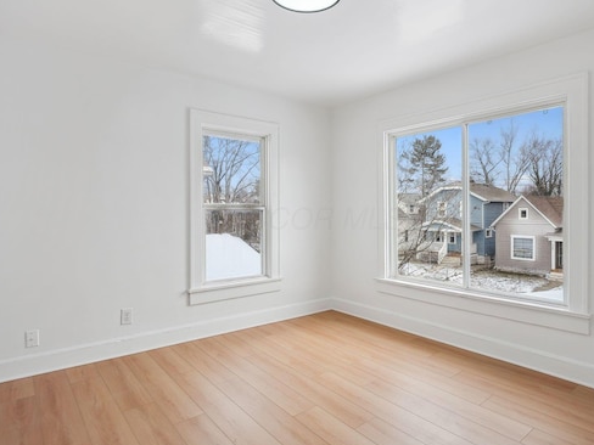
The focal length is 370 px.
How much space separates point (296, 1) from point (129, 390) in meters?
2.84

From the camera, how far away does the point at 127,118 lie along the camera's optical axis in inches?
134

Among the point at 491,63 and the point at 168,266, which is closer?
the point at 491,63

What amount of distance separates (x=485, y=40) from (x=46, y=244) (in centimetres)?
380

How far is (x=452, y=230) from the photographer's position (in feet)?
11.8

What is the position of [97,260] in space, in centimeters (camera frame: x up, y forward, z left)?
(-32, 330, 169)

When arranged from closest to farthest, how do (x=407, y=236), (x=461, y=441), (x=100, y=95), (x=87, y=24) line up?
(x=461, y=441) → (x=87, y=24) → (x=100, y=95) → (x=407, y=236)

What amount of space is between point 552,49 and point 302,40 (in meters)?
1.93

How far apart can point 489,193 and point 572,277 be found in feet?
3.21

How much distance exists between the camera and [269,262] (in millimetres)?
4337

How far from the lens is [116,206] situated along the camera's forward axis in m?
3.37

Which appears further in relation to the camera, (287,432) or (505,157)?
(505,157)

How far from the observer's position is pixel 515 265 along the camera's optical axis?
3.09m

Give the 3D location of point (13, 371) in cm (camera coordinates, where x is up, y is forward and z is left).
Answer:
(-112, 297, 212)

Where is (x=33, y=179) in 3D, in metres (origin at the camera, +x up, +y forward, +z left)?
(0.34, 3.04, 2.04)

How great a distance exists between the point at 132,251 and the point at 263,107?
6.74 ft

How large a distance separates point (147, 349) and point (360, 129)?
3.24 metres

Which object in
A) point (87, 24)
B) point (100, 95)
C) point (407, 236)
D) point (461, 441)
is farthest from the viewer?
point (407, 236)

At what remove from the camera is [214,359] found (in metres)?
3.27

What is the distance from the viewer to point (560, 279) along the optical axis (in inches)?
109

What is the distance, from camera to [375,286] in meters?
4.22

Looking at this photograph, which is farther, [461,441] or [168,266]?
[168,266]

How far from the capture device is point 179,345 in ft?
11.8
